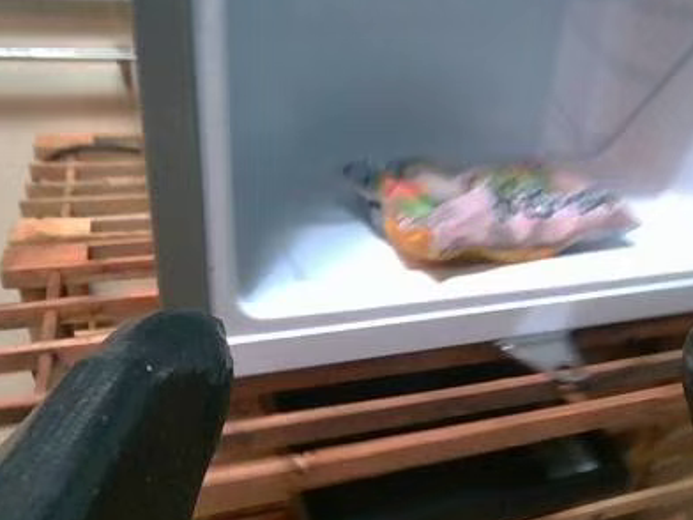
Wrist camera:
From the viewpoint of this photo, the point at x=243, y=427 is 34 cm away.
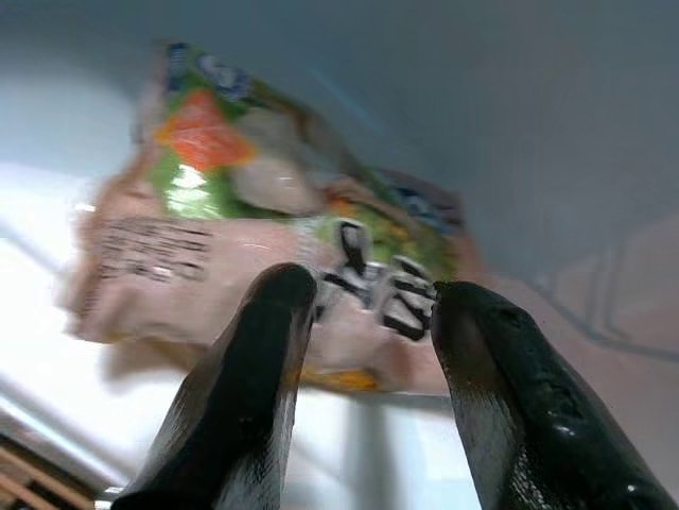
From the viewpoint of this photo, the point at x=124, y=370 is 10 cm away.
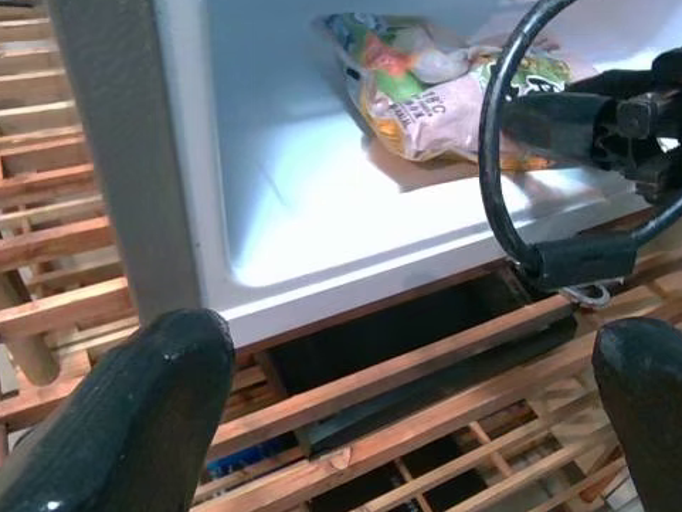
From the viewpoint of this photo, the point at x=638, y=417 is 8 cm away.
